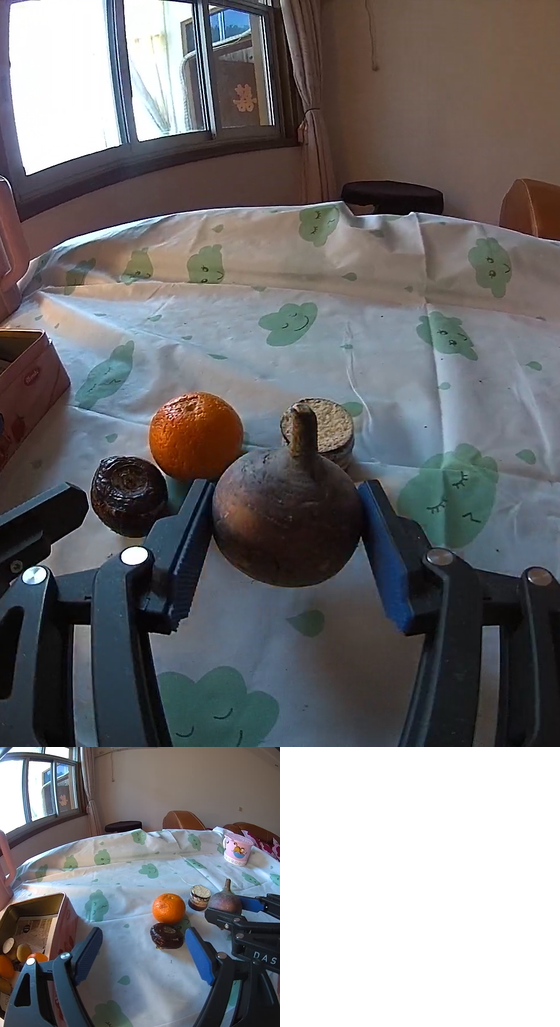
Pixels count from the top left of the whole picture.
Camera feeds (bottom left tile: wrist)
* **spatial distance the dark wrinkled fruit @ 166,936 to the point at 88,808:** 236 centimeters
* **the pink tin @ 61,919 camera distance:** 14 centimeters
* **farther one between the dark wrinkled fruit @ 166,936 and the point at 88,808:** the point at 88,808
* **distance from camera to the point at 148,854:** 35 centimeters
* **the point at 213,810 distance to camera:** 190 centimeters
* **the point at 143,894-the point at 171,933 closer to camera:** the point at 171,933
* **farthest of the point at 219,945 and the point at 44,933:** the point at 44,933
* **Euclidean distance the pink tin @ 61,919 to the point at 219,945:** 21 centimeters
